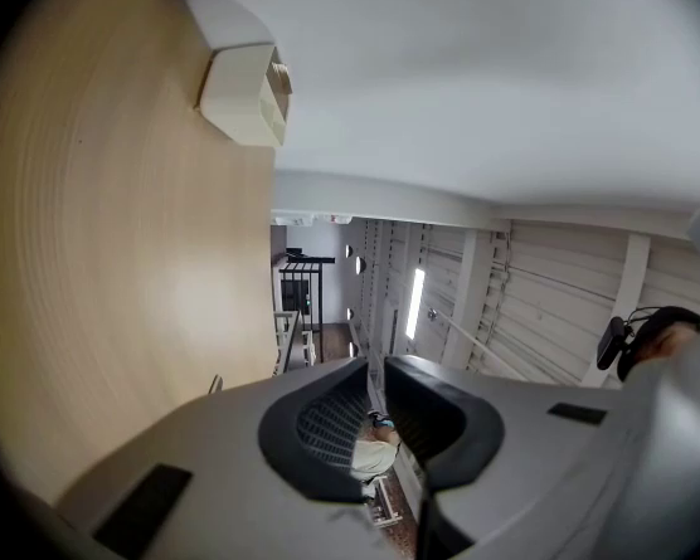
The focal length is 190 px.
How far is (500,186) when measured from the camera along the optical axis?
2.580 ft

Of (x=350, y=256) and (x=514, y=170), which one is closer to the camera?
(x=514, y=170)

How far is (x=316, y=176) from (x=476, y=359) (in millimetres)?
2585

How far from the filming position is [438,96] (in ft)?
0.895

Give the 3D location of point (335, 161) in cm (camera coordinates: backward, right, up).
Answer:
(-83.4, -8.0, 58.0)

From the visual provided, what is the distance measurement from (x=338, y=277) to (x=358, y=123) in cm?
451.9

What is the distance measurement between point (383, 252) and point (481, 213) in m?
3.025

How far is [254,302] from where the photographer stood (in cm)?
61.5

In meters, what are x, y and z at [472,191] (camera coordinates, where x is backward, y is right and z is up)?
(-1.041, 0.820, 0.587)

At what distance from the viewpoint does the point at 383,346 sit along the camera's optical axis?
456.0 cm

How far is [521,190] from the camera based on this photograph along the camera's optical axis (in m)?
0.745

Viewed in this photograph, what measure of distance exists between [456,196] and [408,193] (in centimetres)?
41.7

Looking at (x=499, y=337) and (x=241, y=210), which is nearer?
(x=241, y=210)

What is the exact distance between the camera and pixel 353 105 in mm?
362

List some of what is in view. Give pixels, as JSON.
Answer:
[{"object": "cream box", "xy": [243, 96]}]

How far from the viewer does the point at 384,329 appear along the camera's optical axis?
4.497 meters

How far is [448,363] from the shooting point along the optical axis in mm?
2106

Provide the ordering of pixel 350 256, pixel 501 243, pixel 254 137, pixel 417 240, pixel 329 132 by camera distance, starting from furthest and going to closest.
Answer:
1. pixel 350 256
2. pixel 417 240
3. pixel 501 243
4. pixel 329 132
5. pixel 254 137
